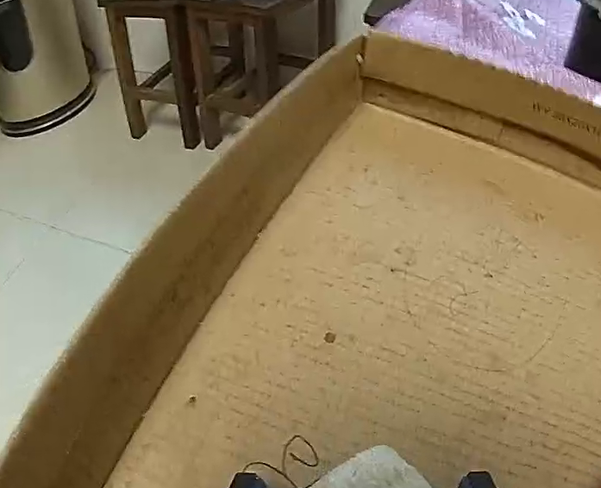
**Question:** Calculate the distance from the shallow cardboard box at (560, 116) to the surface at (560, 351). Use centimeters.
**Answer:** ~11.1 centimetres

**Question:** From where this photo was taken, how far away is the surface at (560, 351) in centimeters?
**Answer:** ~15.6 centimetres

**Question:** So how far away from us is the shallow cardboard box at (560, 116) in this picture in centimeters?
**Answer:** ~21.0 centimetres

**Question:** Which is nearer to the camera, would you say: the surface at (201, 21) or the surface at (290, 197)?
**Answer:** the surface at (290, 197)

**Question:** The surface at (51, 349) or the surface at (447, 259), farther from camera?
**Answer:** the surface at (51, 349)

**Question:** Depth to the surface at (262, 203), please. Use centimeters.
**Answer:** ~18.5 centimetres

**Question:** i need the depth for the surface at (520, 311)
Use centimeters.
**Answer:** ~16.7 centimetres

